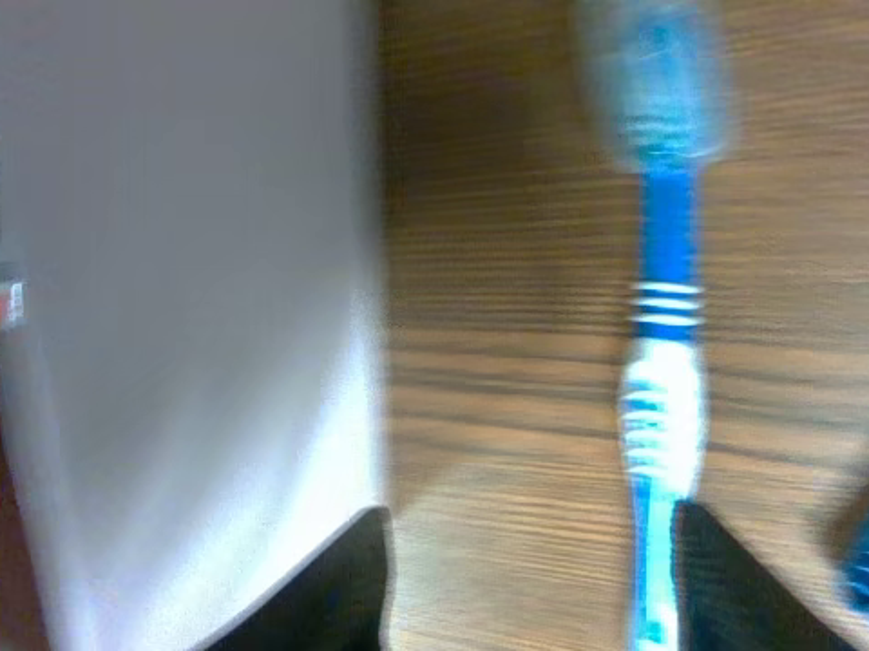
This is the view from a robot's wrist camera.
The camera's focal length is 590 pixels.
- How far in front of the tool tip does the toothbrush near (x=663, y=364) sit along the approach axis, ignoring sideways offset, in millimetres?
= 53
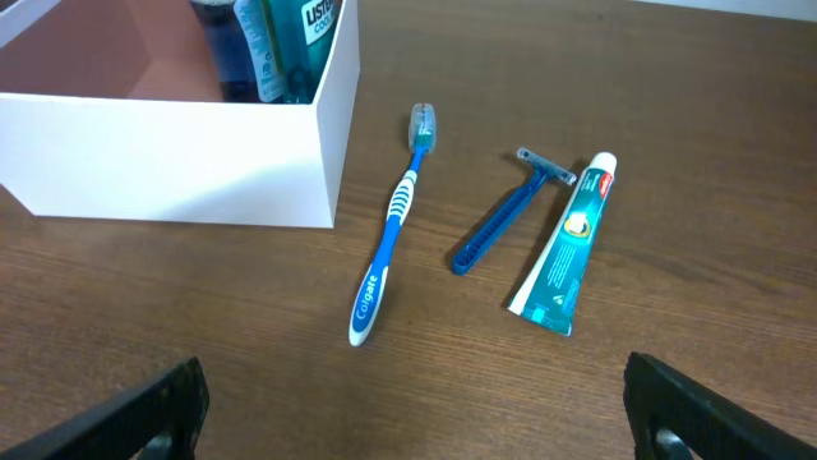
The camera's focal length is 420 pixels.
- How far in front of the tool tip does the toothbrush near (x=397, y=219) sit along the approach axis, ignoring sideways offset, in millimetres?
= 169
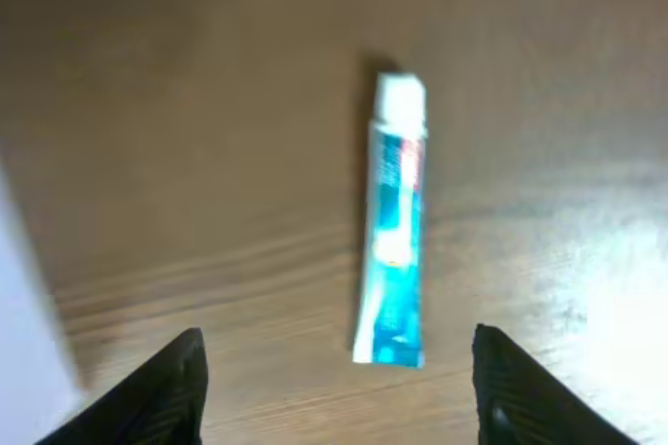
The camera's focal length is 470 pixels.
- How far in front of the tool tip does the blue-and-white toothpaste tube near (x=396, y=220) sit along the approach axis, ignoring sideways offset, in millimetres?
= 109
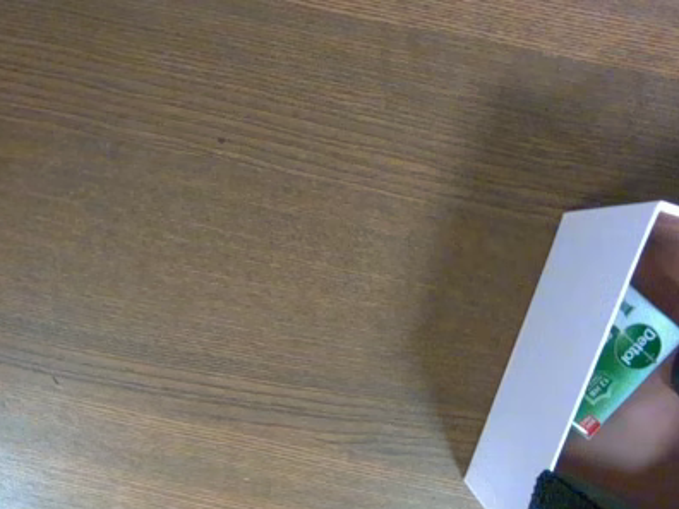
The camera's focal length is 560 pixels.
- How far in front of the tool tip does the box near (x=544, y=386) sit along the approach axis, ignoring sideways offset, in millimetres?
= 190
